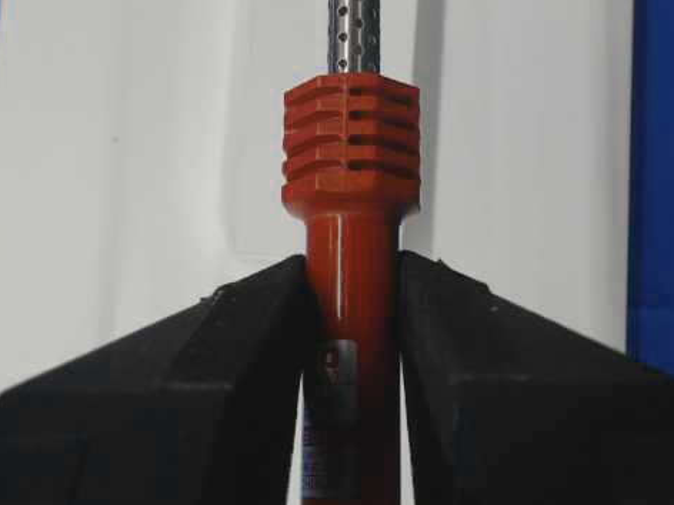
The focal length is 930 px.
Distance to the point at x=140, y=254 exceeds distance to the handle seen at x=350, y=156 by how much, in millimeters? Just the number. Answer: 165
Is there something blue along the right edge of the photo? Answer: Yes, there is.
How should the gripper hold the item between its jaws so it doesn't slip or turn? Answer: Firmly, with both jaws squarely on it.
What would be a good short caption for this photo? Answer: Black gripper holding an orange-red tool
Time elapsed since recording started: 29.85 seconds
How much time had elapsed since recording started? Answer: 29.85 seconds had elapsed since recording started.
